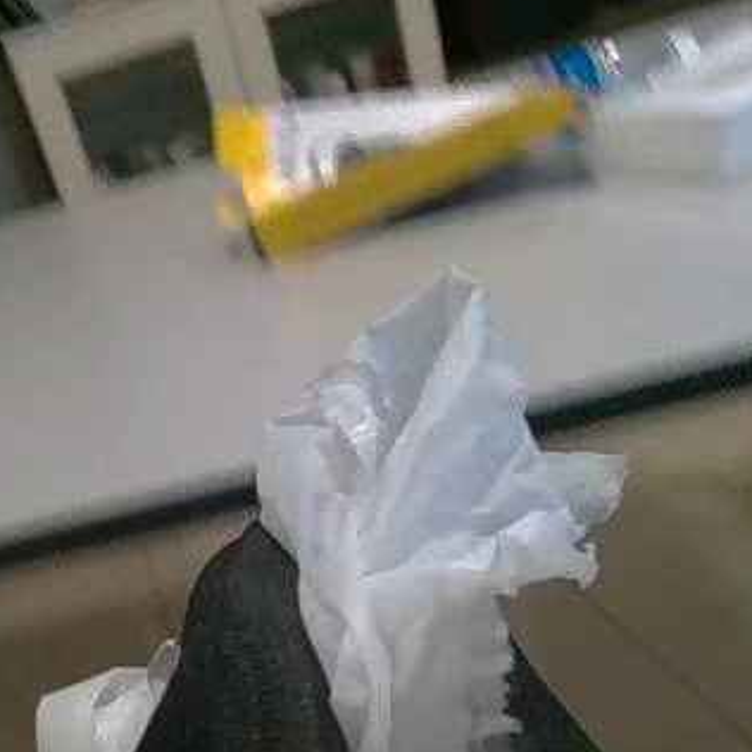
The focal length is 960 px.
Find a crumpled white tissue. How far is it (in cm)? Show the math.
Pixel: (420, 531)
Opposite edges: (305, 630), (594, 550)
Span in the image = √((594 - 305)² + (630 - 550)²) = 300 px
Real span ≈ 2.4 cm
Depth = focal length × real span / span in the image = 960 × 2.4 / 300 = 7.7 cm
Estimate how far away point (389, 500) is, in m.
0.077
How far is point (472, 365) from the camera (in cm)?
8.6
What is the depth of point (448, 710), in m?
0.064
